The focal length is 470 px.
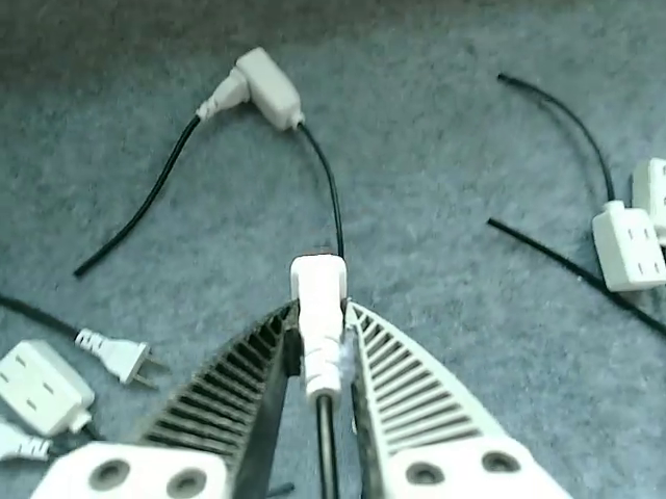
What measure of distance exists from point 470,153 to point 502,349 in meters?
0.132

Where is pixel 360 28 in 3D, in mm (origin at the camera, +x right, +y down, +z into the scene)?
(20, -163, 348)

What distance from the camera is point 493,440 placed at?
0.259 feet

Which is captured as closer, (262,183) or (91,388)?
(91,388)

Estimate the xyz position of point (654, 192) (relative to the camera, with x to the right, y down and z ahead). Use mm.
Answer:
(203, -36, 298)

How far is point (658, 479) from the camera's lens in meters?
0.266

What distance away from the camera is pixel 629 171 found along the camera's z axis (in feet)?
1.058

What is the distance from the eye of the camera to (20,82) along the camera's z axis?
0.320 metres

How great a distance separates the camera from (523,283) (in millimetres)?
294

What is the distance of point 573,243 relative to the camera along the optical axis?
30.4 centimetres

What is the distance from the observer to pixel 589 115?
1.098 ft

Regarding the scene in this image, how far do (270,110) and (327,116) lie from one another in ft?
0.133

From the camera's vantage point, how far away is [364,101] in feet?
1.080

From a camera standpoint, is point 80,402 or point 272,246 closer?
point 80,402

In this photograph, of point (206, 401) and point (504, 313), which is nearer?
point (206, 401)

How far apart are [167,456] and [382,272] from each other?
0.225 metres

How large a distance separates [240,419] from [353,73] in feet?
0.971

